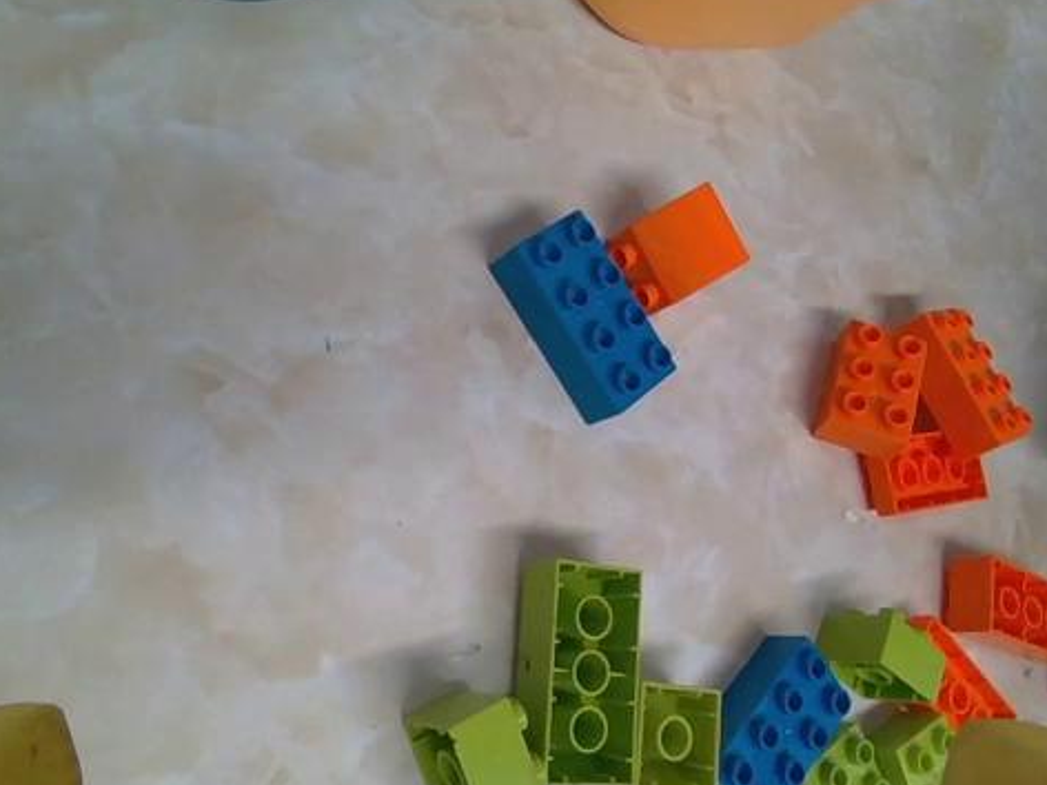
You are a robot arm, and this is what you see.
the blue brick @ (586, 320) len: 0.06m.
the small orange brick @ (877, 369) span across: 0.04m.
the blue brick @ (586, 320) physical width: 0.04m.
the blue brick @ (586, 320) depth value: 0.28m.
